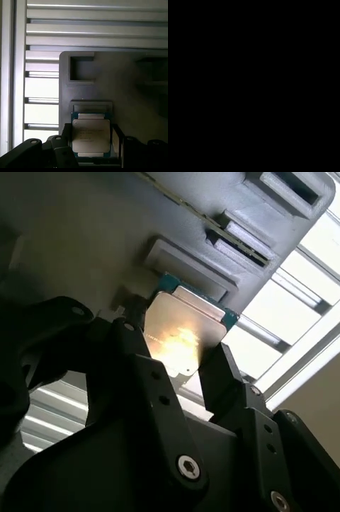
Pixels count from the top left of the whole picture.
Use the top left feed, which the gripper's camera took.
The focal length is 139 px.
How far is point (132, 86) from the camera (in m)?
0.199
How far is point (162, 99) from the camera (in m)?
0.192
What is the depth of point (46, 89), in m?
0.208
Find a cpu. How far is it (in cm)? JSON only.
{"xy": [90, 134], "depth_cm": 15.4}
